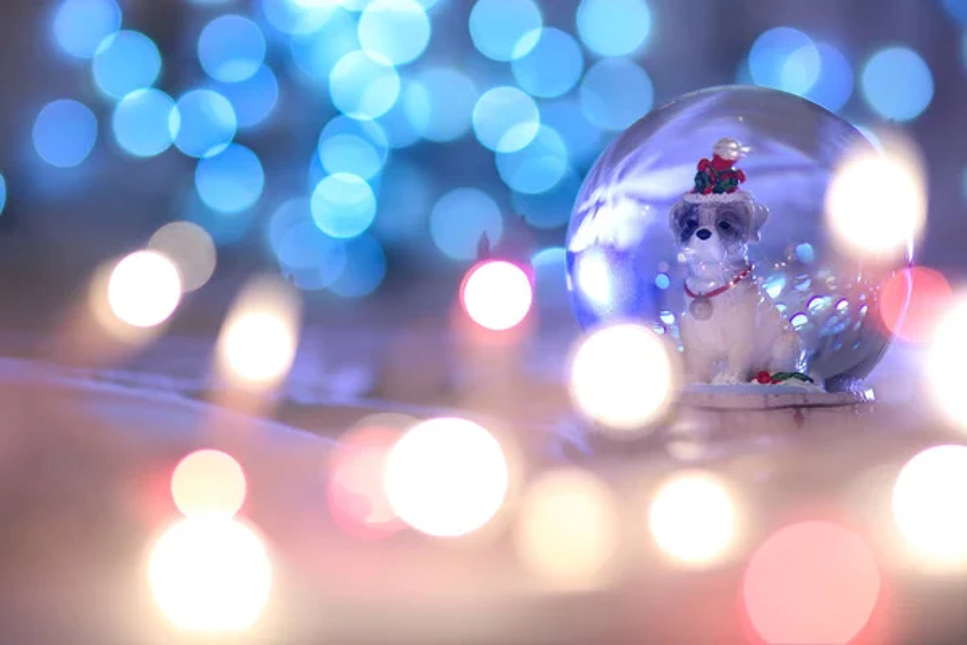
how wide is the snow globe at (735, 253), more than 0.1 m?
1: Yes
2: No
2
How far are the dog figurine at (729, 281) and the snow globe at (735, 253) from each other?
0.005 m
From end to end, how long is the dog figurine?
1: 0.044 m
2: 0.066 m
1
